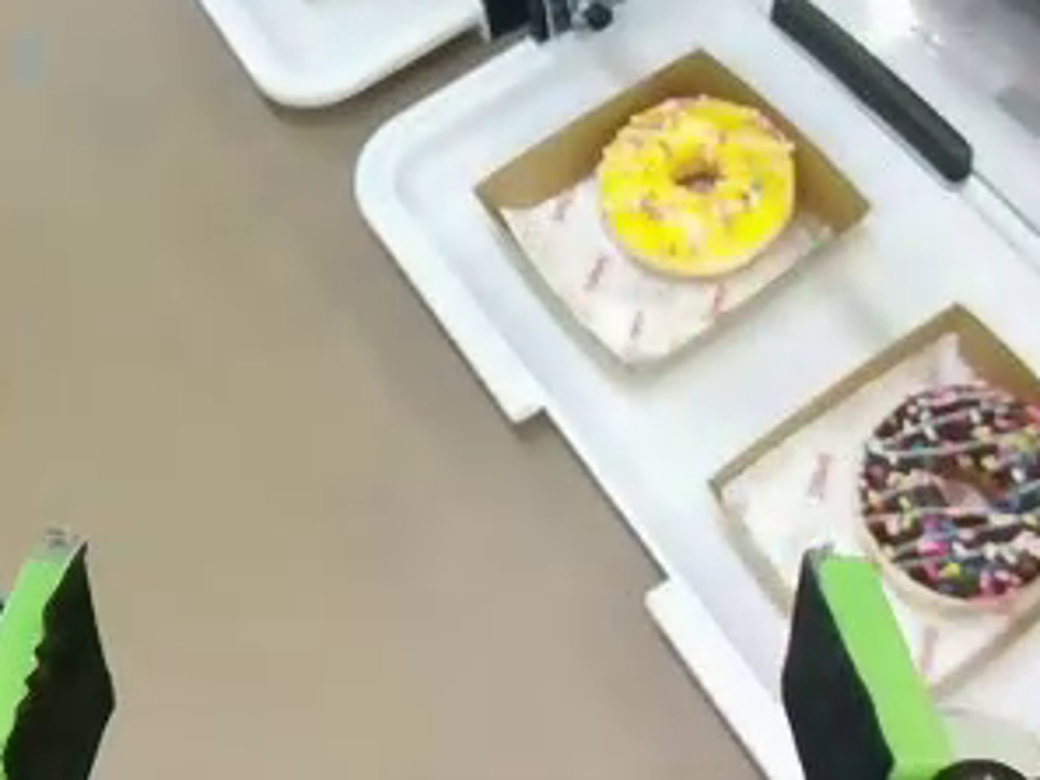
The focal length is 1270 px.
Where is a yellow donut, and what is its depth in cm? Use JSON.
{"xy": [702, 180], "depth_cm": 59.6}
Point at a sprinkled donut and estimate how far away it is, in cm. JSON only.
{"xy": [964, 470], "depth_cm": 46.9}
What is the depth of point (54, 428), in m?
0.63
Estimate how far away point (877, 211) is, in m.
0.58
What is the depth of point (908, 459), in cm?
47.6
